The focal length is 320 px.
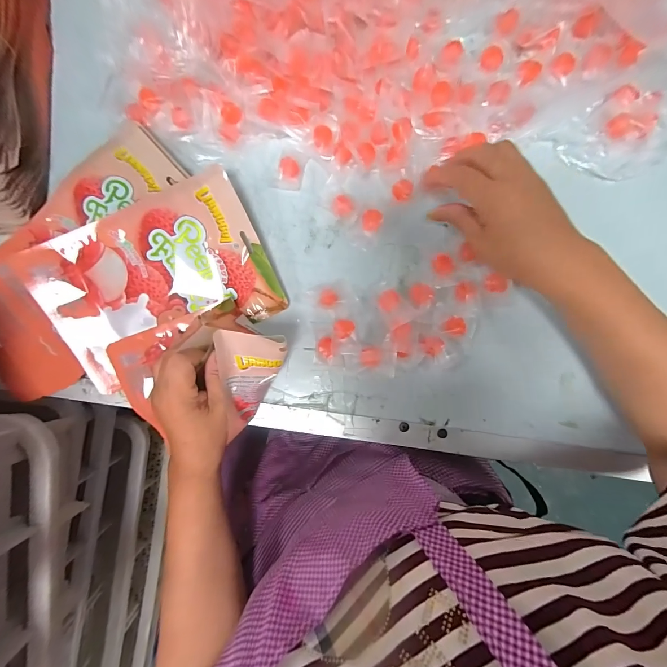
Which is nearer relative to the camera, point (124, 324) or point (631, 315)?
point (631, 315)

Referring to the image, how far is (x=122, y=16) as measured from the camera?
29.7cm

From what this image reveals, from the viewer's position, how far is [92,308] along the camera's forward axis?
0.329m

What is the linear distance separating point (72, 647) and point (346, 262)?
0.621 meters

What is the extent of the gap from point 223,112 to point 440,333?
30.7 cm

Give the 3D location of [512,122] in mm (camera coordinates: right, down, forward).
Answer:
(181, -213, 325)

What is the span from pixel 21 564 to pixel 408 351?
44.4 centimetres

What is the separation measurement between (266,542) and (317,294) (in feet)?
0.891

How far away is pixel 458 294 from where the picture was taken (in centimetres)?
31.8

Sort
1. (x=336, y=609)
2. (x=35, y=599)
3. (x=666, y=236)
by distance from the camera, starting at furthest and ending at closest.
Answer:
(x=666, y=236), (x=35, y=599), (x=336, y=609)

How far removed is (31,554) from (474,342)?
0.490 metres

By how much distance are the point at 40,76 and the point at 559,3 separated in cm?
54.1

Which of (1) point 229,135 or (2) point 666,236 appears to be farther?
(2) point 666,236

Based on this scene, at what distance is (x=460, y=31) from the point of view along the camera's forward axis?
1.117ft

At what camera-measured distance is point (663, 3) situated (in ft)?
0.882

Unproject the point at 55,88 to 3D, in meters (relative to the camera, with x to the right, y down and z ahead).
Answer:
(-0.306, -0.269, 0.353)

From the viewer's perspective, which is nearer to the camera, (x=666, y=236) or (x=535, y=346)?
(x=535, y=346)

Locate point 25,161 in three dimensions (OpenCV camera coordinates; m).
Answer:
(-0.313, -0.175, 0.326)

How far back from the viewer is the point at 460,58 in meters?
0.332

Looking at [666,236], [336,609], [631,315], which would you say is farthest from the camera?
[666,236]

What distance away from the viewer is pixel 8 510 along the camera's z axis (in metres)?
0.318

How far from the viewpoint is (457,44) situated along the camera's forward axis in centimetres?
32.7

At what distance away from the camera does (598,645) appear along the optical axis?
15.6 cm
